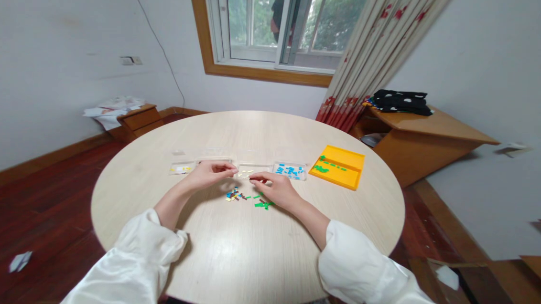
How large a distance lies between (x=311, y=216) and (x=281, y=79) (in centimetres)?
172.8

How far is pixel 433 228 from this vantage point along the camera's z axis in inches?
44.00

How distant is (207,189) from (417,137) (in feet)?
4.176

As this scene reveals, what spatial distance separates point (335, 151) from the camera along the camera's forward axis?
54.9 cm

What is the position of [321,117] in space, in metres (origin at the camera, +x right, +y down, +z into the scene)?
(0.544, -0.505, 1.727)

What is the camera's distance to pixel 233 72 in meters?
1.603

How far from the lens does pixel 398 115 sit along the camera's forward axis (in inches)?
50.29

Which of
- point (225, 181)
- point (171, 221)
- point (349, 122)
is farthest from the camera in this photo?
point (349, 122)

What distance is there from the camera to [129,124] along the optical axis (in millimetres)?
1294

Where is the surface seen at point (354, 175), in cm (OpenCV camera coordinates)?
(23.8, 8.9, 45.5)

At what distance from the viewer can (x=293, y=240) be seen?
11.22 inches

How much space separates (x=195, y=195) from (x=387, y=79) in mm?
1907

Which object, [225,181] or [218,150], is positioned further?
[218,150]

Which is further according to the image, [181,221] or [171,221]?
[181,221]

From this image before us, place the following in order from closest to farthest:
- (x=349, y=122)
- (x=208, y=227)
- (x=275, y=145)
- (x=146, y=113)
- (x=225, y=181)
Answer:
1. (x=208, y=227)
2. (x=225, y=181)
3. (x=275, y=145)
4. (x=146, y=113)
5. (x=349, y=122)

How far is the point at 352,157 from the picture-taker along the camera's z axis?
0.527 m

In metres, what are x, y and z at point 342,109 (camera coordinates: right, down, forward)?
(0.732, -0.578, 1.652)

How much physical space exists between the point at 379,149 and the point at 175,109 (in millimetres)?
2712

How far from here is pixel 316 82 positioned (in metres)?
1.618

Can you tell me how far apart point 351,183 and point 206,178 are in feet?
1.206

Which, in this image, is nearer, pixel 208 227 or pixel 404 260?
pixel 208 227

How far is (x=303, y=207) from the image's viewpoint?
11.10 inches

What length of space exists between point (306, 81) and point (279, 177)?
5.596 feet
